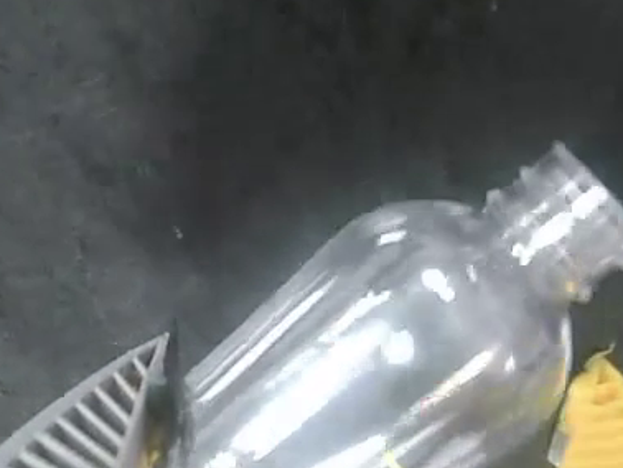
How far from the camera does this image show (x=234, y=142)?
5.40 inches

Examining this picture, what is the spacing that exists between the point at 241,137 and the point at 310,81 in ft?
0.053

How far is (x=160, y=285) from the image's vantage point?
149 millimetres

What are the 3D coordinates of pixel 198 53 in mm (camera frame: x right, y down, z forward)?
(-20, -32, 132)

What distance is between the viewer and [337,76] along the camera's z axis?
0.430ft

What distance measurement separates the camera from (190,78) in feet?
0.439

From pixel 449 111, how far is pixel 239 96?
0.120 ft

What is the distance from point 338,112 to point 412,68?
0.048 feet

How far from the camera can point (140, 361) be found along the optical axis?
11.9cm

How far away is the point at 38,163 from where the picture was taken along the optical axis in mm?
142

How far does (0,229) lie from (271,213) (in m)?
0.056

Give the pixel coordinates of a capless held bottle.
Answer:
(424,305)

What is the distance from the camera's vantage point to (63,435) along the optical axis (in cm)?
10.2

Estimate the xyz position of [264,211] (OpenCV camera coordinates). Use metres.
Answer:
(-0.009, -0.004, 0.141)

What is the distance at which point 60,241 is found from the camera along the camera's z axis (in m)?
0.147

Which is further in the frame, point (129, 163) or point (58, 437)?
point (129, 163)
